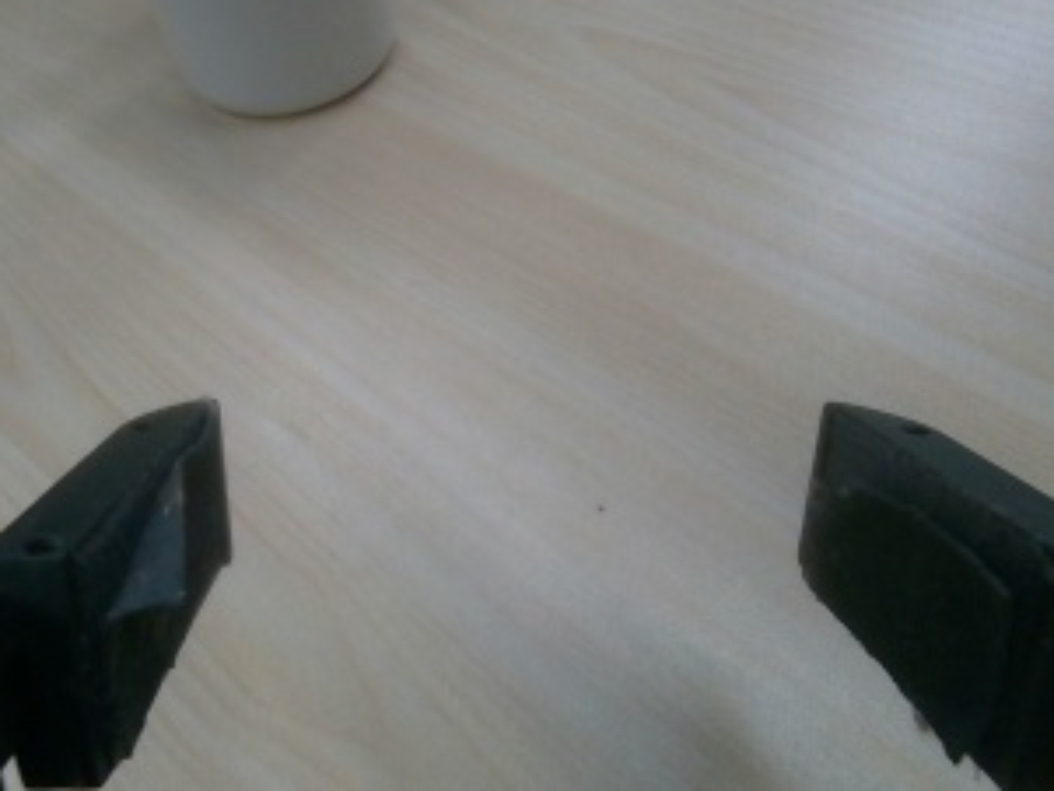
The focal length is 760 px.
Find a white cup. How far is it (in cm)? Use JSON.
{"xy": [278, 29], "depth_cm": 20.8}
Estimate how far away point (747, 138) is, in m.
0.208
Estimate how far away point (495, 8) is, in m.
0.258
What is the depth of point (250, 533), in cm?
15.7
